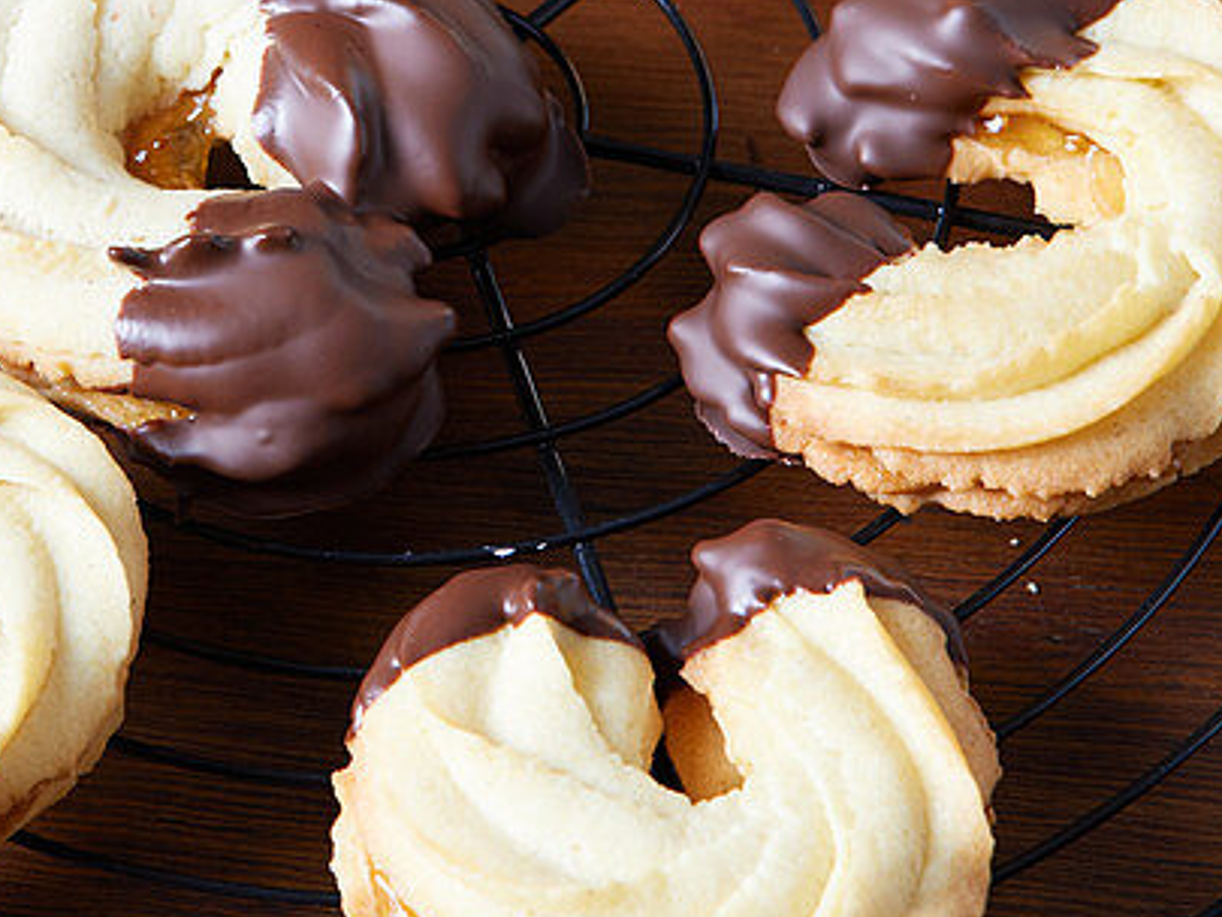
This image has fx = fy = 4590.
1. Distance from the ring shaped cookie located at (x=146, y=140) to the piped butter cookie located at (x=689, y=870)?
4.4 in
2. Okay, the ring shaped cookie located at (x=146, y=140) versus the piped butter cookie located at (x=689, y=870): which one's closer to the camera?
the piped butter cookie
